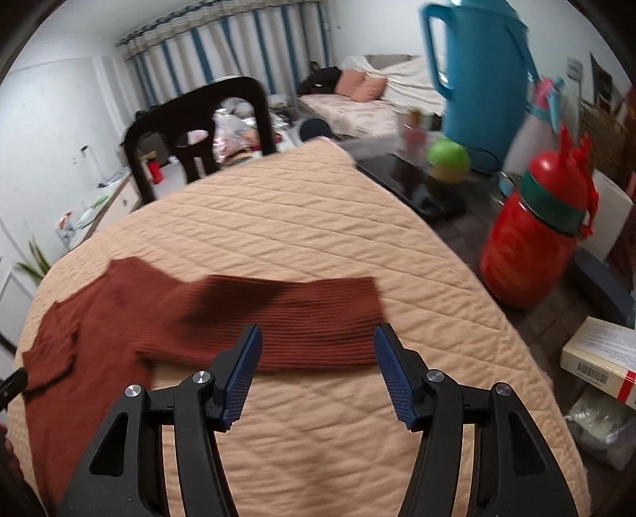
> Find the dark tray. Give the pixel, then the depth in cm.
(413, 187), 28 centimeters
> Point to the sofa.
(356, 107)
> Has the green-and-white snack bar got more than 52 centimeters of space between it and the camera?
I can't see the green-and-white snack bar here.
